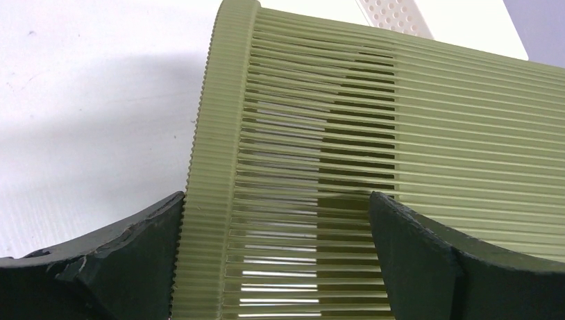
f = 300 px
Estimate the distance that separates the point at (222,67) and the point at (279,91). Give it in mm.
The distance is about 30 mm.

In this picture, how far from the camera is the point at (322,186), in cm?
I'd estimate 14.3 cm.

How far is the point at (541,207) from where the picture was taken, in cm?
Estimated at 16.3 cm.

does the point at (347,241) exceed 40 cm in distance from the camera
No

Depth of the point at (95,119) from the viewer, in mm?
About 321 mm from the camera.

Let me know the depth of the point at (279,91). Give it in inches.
Around 6.0 in.

